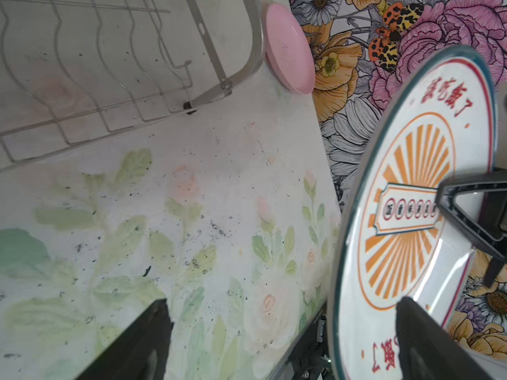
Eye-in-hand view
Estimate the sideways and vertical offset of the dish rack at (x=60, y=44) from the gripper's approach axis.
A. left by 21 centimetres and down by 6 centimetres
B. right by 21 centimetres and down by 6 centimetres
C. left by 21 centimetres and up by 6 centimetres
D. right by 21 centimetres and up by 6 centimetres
C
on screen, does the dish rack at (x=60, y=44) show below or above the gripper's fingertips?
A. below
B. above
B
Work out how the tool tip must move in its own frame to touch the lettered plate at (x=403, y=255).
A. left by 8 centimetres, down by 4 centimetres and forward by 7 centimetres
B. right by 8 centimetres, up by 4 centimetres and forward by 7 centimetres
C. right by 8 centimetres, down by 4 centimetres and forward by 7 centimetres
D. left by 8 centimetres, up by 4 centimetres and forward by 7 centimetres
C
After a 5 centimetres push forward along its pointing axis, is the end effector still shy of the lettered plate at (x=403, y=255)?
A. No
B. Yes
B
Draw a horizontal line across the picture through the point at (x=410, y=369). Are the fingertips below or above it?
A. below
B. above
B
